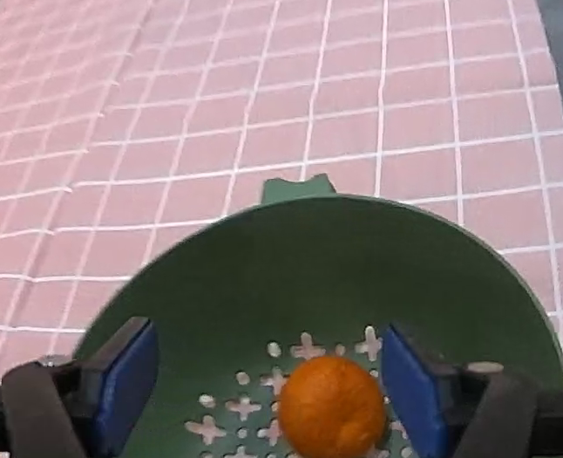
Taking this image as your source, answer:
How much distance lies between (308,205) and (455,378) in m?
0.17

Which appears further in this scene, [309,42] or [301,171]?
[309,42]

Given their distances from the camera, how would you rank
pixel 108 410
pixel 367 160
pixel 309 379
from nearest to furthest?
pixel 108 410, pixel 309 379, pixel 367 160

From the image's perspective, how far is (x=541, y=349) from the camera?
205 mm

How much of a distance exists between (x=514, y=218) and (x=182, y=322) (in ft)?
0.58

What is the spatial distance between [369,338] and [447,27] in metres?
0.25

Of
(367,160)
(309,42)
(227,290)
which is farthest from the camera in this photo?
(309,42)

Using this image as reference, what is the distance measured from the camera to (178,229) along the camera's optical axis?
403 mm

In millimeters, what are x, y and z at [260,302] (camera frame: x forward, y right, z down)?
(300, -10, 34)

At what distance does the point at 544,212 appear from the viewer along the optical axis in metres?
0.32

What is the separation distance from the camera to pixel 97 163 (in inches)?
18.35

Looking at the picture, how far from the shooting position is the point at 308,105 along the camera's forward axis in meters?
0.43

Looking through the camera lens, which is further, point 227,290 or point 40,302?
point 40,302

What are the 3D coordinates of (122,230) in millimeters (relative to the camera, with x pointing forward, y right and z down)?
(416, -103, 2)

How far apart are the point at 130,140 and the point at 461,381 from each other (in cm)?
40.8

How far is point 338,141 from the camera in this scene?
402mm

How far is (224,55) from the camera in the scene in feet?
1.65

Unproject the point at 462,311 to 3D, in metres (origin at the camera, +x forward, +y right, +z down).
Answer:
(0.256, 0.073, 0.034)

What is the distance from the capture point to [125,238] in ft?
1.35

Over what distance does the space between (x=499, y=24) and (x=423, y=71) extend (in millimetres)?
69

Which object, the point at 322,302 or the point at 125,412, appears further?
the point at 322,302

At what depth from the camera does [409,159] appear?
37.5 centimetres

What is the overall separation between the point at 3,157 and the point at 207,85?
19.2 centimetres
